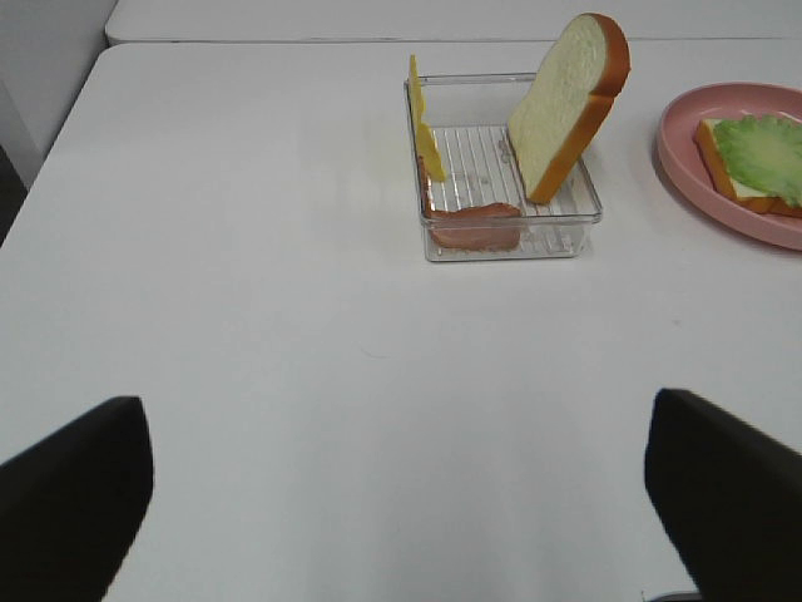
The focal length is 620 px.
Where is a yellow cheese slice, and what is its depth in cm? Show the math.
Position in the image: (424, 138)
Edge pixels: (408, 76), (436, 181)
Size in pixels = sqrt((436 - 408)^2 + (181 - 76)^2) = 109 px
Real size ≈ 9.4 cm
Distance from the camera = focal length * real size / size in pixels = 620 * 9.4 / 109 = 53.5 cm
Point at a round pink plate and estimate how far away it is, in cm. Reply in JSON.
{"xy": [728, 100], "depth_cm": 59.7}
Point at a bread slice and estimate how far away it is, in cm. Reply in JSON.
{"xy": [583, 72], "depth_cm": 46.4}
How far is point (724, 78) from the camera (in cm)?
65.4
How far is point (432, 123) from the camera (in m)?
0.591
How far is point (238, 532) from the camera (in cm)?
34.3
